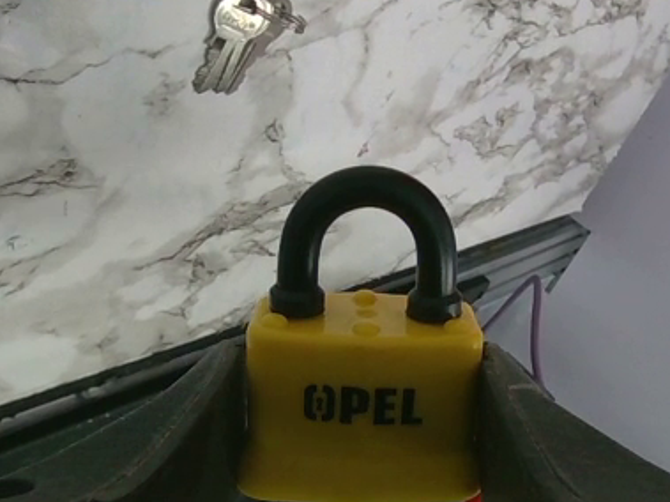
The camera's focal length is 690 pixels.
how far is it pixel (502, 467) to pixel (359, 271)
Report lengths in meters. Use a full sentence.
A straight line from pixel (502, 467) to pixel (359, 271) would be 0.349 meters long.
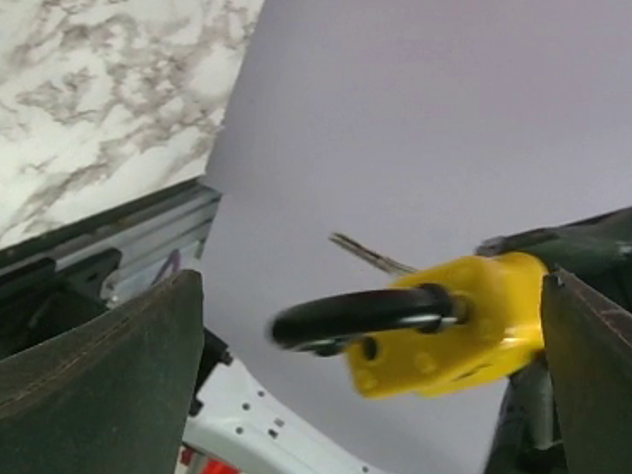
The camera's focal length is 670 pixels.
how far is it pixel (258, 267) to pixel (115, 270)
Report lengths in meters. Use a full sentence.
A straight line from pixel (258, 267) to pixel (115, 270) would be 0.214 meters long.
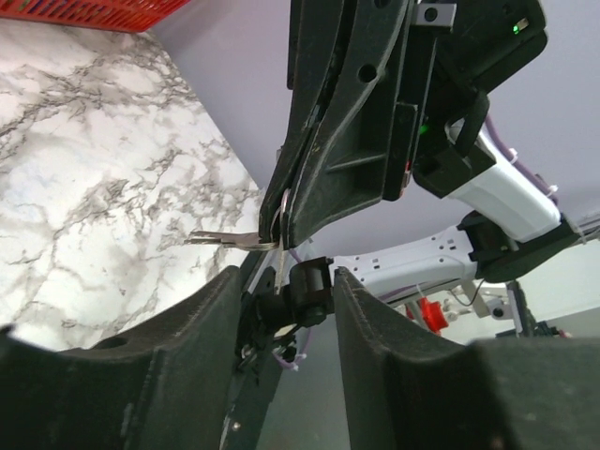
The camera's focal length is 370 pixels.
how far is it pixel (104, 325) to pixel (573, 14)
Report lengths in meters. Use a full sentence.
A straight line from pixel (104, 325) to pixel (573, 14) would be 0.785 meters long.
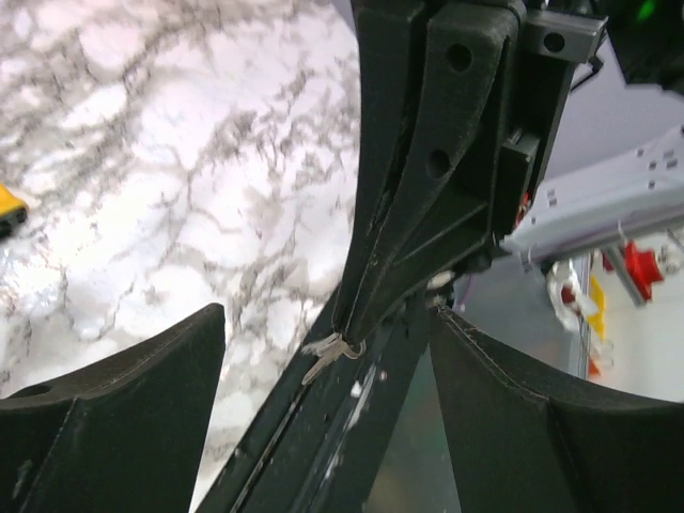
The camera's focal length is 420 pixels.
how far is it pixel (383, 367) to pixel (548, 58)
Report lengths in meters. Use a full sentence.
A straight line from pixel (383, 367) to pixel (548, 58) would be 0.421 meters long.
